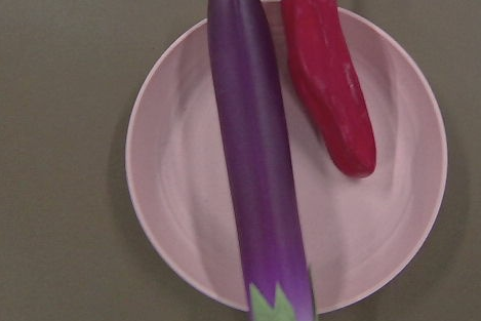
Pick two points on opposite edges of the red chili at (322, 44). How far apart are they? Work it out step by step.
Actual size ≈ 3.8 cm
Endpoints: (287, 52), (345, 39)
Size in the image = √((345 − 287)² + (52 − 39)²) = 59 px
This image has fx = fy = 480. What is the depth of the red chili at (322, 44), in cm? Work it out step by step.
Depth = focal length × actual size ÷ size in the image = 480 × 3.8 ÷ 59 = 30.9 cm
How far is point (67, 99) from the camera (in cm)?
34.7
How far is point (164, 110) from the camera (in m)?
0.32
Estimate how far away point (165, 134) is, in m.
0.32
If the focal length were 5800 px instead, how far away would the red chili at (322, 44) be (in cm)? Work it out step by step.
Depth = focal length × actual size ÷ size in the image = 5800 × 3.8 ÷ 59 = 373.6 cm
